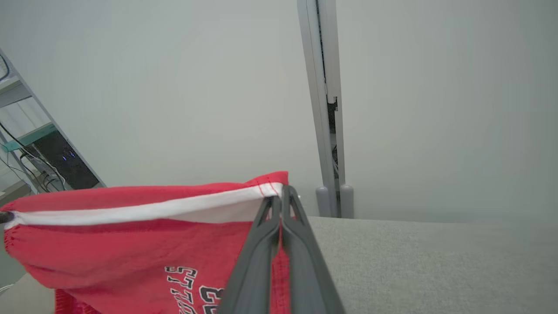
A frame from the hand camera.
Camera distance of the point at (x=229, y=109)?
A: 118 cm
B: 41 cm
C: 59 cm
D: 83 cm

C

Okay, the point at (x=411, y=94) versus the point at (x=188, y=126): which one's closer to the camera?
A: the point at (x=411, y=94)
B: the point at (x=188, y=126)

A

Using depth, how far is the point at (x=59, y=73) from the point at (x=42, y=180)?
A: 70 cm
B: 179 cm
C: 112 cm
D: 43 cm

C

Please identify which of the point at (x=59, y=73) and the point at (x=446, y=226) is nearest the camera.
A: the point at (x=59, y=73)
B: the point at (x=446, y=226)

B

